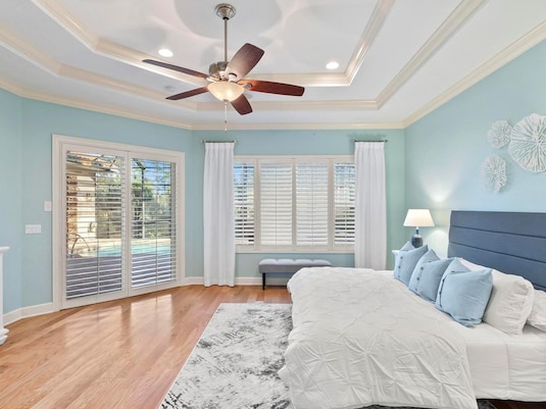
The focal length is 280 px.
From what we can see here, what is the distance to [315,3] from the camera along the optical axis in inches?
89.6

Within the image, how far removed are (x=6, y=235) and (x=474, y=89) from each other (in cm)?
570

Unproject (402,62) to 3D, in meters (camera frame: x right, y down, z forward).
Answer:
(1.42, -1.55, 3.02)

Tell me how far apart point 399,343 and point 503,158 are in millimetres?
2118

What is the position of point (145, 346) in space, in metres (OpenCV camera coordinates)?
(-1.31, 1.46, 2.89)

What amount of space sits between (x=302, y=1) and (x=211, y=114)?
254 centimetres

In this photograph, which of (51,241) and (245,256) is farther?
(245,256)

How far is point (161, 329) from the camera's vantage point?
3.25 m

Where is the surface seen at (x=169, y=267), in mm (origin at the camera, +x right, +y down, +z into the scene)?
(-1749, 1076, 4776)

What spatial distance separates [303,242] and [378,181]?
1.68 metres

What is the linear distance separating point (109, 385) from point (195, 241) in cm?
285

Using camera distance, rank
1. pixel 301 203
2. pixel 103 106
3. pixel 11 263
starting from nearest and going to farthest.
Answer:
pixel 11 263 → pixel 103 106 → pixel 301 203

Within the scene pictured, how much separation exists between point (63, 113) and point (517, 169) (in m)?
5.34

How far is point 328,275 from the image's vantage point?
323 cm

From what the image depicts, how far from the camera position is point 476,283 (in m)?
2.12

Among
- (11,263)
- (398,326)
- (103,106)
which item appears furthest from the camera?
(103,106)

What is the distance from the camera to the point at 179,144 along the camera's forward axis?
4892mm

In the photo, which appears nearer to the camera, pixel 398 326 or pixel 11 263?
pixel 398 326

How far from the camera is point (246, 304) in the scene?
3996mm

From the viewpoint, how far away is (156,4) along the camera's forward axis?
7.51 feet

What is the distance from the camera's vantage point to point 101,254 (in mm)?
4098

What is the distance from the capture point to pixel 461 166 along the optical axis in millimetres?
3297

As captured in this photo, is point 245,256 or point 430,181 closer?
point 430,181
